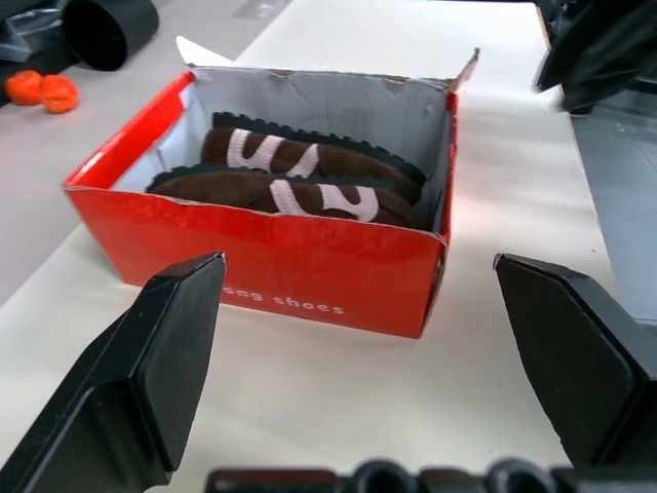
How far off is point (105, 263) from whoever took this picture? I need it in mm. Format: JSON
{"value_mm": 252}
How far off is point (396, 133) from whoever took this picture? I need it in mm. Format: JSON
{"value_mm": 273}
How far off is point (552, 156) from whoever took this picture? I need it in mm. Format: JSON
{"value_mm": 328}
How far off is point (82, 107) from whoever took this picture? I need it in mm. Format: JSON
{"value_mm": 403}
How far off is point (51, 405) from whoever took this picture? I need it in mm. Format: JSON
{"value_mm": 56}
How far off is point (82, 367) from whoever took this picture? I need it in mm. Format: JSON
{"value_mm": 61}
